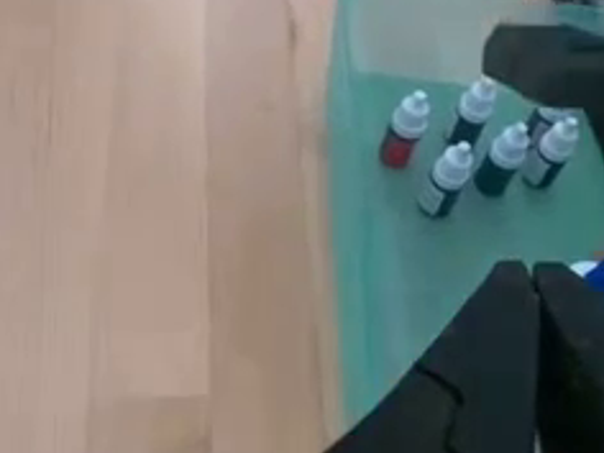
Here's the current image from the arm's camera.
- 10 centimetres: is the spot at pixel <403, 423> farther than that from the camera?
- Nope
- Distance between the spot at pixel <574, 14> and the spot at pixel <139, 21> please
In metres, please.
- 0.246 metres
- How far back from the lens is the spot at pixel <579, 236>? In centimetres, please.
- 43.9 centimetres
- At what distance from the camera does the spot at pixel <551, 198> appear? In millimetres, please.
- 452 millimetres
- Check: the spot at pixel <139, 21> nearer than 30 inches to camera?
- Yep
